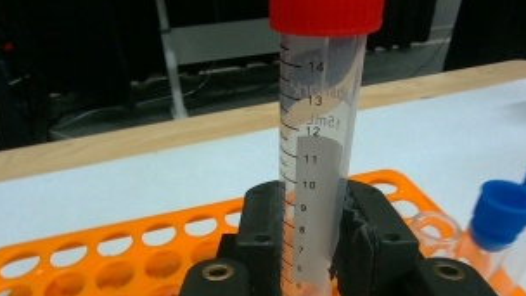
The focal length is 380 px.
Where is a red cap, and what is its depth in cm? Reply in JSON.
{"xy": [307, 14], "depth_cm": 6.2}
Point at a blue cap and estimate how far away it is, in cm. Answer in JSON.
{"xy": [507, 205], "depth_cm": 11.7}
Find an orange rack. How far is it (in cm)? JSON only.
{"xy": [106, 272], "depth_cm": 18.3}
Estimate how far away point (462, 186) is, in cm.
31.1
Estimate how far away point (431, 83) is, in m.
0.526
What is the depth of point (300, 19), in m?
0.062
